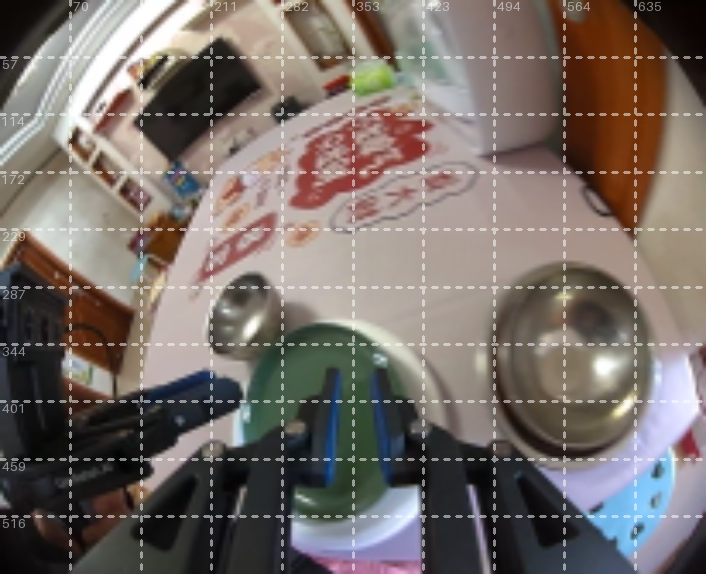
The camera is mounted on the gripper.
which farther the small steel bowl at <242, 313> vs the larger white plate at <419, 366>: the small steel bowl
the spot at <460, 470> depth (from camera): 5.8cm
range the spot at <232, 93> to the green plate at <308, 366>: 226.5cm
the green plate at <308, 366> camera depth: 23.0cm
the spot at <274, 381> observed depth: 24.1cm
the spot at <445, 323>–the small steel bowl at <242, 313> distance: 23.3cm
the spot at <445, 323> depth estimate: 23.7cm
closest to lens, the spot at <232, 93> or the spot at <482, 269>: the spot at <482, 269>
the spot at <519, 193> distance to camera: 26.4cm
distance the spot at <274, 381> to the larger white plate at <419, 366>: 13.4cm
